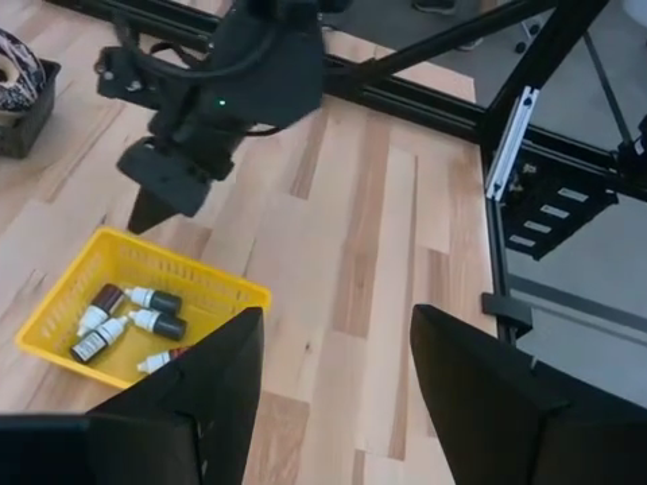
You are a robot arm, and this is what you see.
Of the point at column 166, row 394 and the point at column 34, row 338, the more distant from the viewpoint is the point at column 34, row 338.
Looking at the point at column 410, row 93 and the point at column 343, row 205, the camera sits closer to the point at column 343, row 205.
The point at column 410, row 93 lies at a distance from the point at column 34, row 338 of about 59 cm.
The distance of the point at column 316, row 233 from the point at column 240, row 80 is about 26 cm.
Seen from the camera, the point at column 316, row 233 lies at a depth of 49 cm.
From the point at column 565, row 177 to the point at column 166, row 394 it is 75 cm.
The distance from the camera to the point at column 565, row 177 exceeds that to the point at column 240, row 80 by 45 cm.
